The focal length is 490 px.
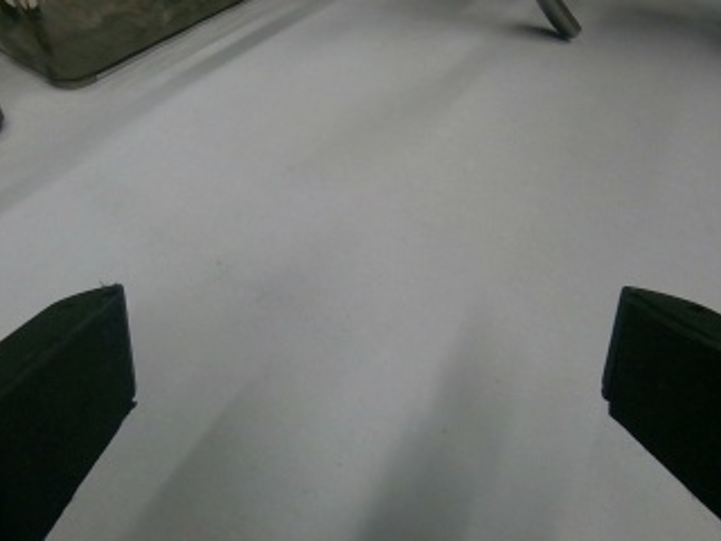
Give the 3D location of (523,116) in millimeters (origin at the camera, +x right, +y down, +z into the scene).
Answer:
(75, -72, 233)

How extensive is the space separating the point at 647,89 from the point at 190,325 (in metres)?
0.268

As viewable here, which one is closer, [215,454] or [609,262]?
[215,454]

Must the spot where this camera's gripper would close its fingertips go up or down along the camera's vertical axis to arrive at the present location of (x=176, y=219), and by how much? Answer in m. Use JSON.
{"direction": "up", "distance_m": 0.024}

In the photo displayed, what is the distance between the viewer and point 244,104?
0.657ft

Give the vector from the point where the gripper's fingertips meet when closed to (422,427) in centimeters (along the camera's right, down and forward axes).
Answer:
(1.5, 3.4, 1.7)

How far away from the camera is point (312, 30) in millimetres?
246

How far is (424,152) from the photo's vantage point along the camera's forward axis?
0.203 meters

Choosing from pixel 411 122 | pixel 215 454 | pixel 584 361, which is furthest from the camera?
pixel 411 122

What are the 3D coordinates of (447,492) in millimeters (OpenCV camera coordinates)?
(21, 55, 122)

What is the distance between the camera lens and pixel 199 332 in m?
0.134

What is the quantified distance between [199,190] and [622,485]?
0.505ft

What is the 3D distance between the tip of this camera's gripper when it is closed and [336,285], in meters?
0.041

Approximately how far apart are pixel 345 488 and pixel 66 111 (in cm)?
16.8

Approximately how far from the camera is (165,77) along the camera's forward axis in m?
0.201

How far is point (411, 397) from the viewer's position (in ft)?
0.443

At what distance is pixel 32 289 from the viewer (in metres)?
0.132

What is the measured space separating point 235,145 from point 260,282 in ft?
0.213

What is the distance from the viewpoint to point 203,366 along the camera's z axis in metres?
0.128

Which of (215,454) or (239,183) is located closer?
(215,454)

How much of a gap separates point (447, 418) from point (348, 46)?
0.190 meters

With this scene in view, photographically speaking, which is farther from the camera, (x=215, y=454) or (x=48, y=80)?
(x=48, y=80)

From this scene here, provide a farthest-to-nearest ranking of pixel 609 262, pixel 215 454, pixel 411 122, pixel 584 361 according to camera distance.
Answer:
1. pixel 411 122
2. pixel 609 262
3. pixel 584 361
4. pixel 215 454

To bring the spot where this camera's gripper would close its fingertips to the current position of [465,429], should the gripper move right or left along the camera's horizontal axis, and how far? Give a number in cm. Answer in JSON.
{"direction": "right", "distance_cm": 2.7}

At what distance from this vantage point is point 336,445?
0.404ft

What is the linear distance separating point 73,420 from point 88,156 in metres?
0.128

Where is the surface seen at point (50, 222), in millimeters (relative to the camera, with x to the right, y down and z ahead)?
(-98, -15, 146)
